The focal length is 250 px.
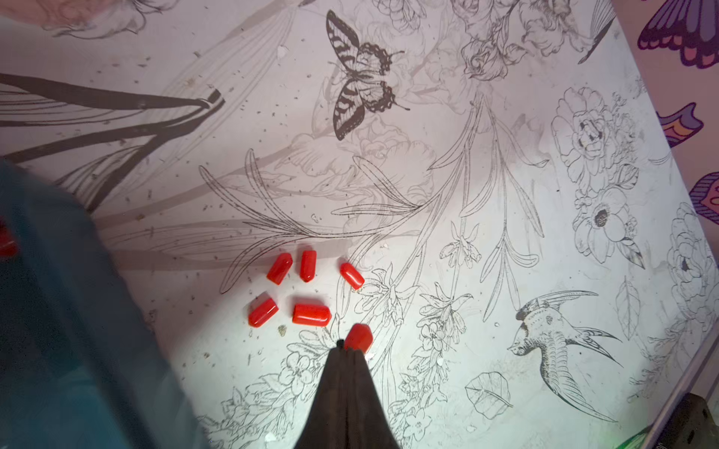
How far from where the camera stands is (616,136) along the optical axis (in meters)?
0.28

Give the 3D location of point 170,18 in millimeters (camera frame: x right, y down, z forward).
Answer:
(-104, -113, 150)

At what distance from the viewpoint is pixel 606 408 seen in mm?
240

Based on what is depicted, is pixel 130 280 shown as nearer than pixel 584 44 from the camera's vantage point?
Yes

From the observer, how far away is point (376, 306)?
175 mm

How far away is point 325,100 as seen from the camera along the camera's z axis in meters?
0.18

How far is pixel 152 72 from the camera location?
145 mm

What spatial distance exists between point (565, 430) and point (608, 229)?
0.19 meters

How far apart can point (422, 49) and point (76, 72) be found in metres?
0.23

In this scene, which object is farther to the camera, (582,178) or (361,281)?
(582,178)

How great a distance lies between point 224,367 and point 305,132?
14.3cm

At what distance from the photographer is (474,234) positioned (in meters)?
0.21

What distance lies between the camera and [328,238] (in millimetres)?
169

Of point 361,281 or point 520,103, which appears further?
point 520,103

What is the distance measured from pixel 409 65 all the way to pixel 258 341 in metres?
0.22

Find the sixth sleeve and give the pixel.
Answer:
(358,338)

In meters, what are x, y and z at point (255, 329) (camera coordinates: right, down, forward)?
(-0.054, 0.060, 0.151)

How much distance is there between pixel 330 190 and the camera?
0.564 feet
